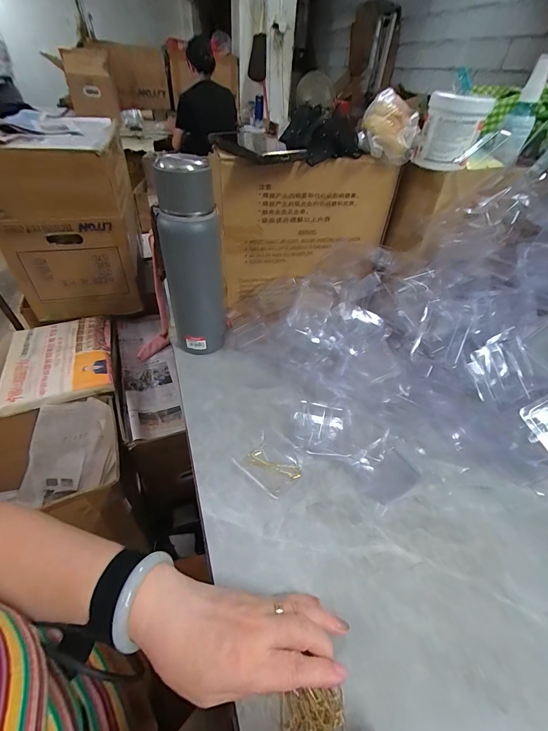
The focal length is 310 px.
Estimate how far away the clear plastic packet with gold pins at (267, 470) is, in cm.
38.1
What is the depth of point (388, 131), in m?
0.40
